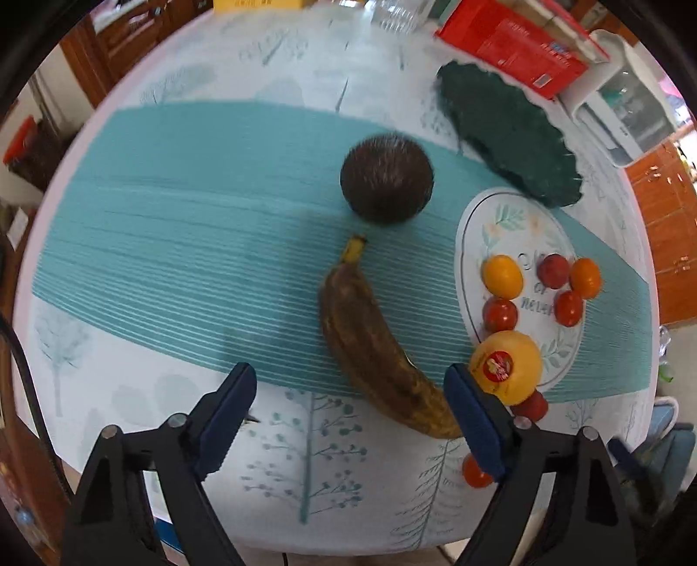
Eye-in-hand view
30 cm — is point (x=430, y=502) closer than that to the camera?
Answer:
yes
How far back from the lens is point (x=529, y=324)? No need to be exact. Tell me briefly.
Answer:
The distance from the camera to point (x=529, y=324) is 20 cm.
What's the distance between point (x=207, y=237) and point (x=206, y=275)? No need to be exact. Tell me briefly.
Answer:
The distance from point (x=207, y=237) to point (x=206, y=275) is 3 cm.
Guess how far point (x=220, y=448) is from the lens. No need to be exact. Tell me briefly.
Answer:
The range from the camera to point (x=220, y=448) is 7 cm.
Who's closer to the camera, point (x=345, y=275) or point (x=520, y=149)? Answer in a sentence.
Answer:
For point (x=345, y=275) versus point (x=520, y=149), closer to the camera is point (x=345, y=275).
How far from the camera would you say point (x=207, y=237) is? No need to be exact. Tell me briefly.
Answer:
The photo places point (x=207, y=237) at a depth of 17 cm.
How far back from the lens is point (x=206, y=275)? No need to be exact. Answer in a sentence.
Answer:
The estimated depth of point (x=206, y=275) from the camera is 16 cm.
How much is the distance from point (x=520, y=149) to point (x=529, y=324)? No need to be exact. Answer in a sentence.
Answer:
A straight line from point (x=520, y=149) to point (x=529, y=324) would be 21 cm long.
